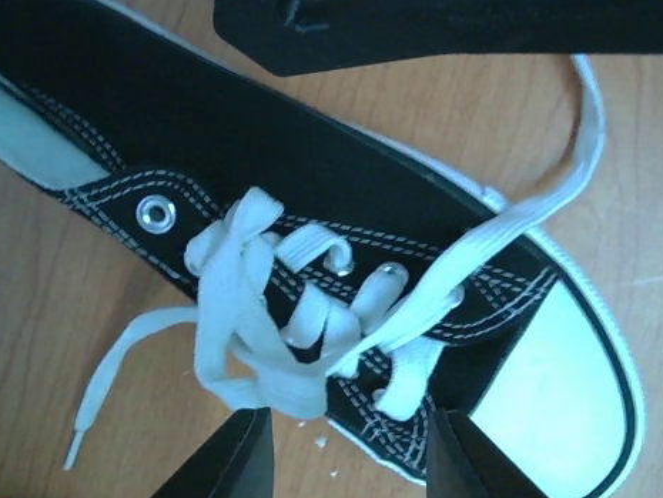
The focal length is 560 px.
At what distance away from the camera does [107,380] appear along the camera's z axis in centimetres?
20.9

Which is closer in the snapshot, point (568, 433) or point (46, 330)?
point (568, 433)

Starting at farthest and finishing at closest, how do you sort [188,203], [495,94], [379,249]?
[495,94] > [379,249] > [188,203]

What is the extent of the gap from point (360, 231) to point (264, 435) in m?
0.09

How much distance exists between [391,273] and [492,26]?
101mm

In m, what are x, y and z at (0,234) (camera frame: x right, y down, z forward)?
(-0.124, -0.005, 0.211)

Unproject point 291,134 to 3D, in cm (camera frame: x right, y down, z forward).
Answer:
(-1.2, -3.5, 17.4)

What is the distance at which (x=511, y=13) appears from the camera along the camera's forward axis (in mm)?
65

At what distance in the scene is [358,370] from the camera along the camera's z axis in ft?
0.52

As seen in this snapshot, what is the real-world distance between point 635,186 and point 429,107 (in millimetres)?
78

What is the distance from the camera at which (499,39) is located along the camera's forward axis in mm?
69

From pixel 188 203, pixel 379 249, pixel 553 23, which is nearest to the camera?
pixel 553 23

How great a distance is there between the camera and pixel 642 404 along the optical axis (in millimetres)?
165

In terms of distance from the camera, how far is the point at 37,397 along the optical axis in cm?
21.4

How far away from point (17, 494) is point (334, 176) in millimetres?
174

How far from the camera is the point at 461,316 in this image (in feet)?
0.53

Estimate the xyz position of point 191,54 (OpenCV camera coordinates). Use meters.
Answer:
(-0.044, -0.061, 0.175)

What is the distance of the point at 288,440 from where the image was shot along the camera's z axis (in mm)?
208

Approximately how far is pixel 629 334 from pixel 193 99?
17.0cm

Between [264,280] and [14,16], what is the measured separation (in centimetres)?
11.0

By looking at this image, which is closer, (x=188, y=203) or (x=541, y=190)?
(x=188, y=203)

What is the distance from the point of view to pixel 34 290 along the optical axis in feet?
0.69
